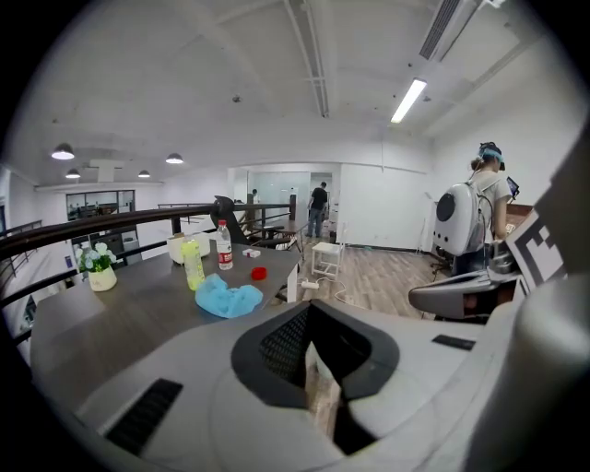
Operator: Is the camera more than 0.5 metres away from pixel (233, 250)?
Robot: Yes
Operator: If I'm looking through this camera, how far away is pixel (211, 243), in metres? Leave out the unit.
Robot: 0.901
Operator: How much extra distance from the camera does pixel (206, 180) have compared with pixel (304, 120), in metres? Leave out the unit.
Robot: 0.814
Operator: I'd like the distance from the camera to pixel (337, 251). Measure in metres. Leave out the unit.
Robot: 1.896
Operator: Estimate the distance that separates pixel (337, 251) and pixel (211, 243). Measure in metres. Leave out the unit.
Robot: 1.511
